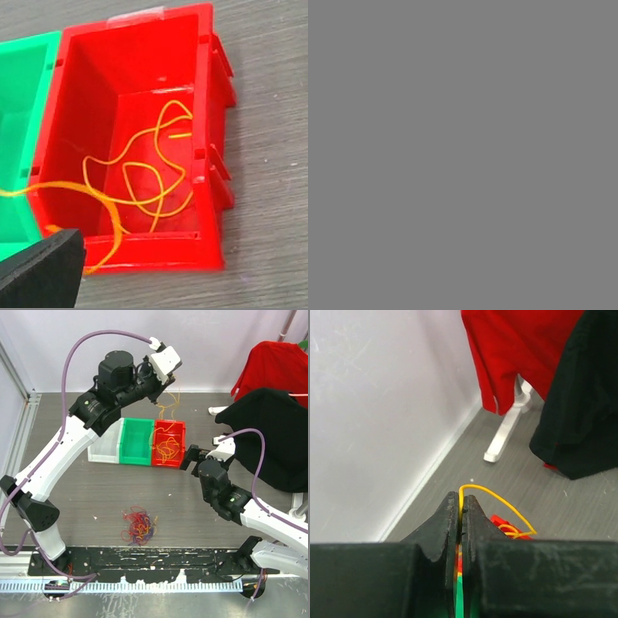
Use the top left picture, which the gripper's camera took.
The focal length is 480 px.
the point at [137, 261] observed depth (centimeters): 31.2
nearer to lens (the point at [111, 13] / the point at [12, 70]): point at [12, 70]
measured depth of the point at [196, 156] (centimeters): 28.5
the point at [173, 262] depth value (centimeters): 30.3
the point at [165, 112] depth (from camera) (centimeters): 40.4
viewer distance to the point at [122, 173] (centimeters): 39.0
